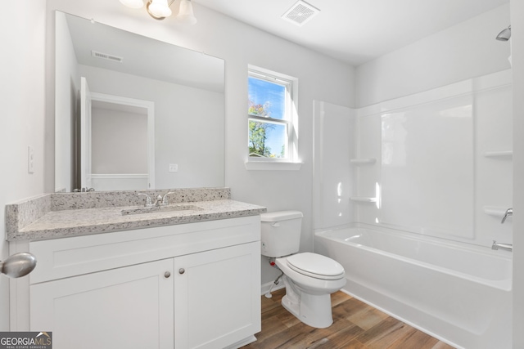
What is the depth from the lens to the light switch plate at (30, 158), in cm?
114.6
